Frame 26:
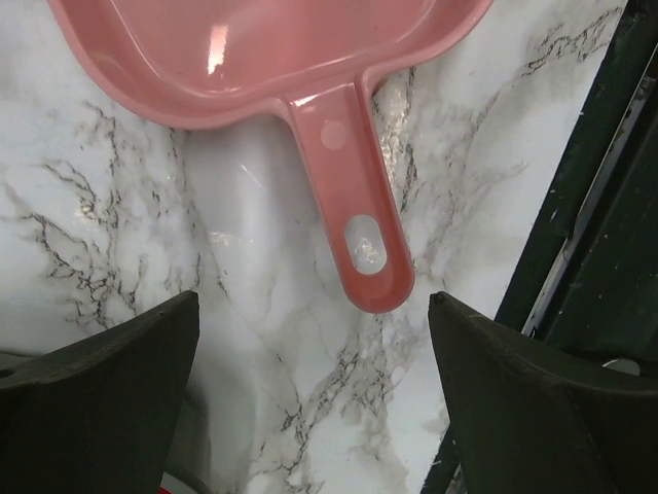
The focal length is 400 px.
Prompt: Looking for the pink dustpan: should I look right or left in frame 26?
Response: Left.

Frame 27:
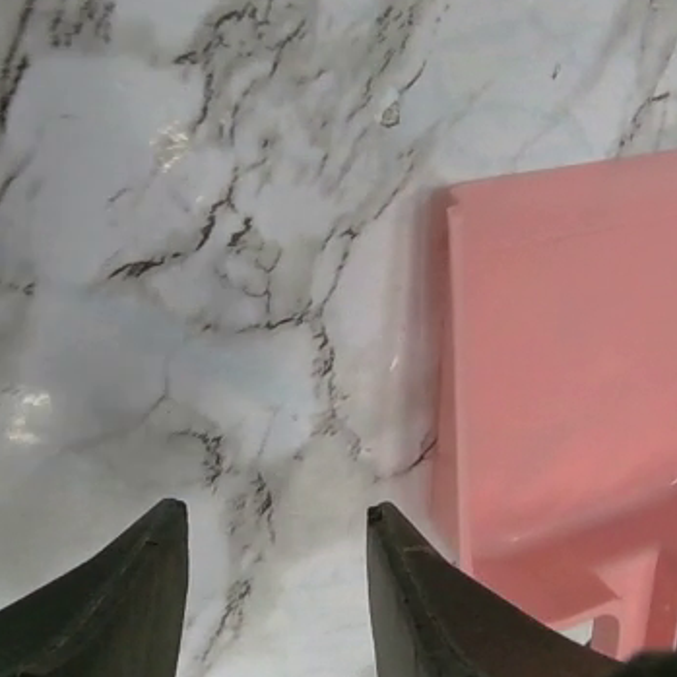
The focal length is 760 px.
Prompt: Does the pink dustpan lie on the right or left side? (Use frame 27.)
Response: Right.

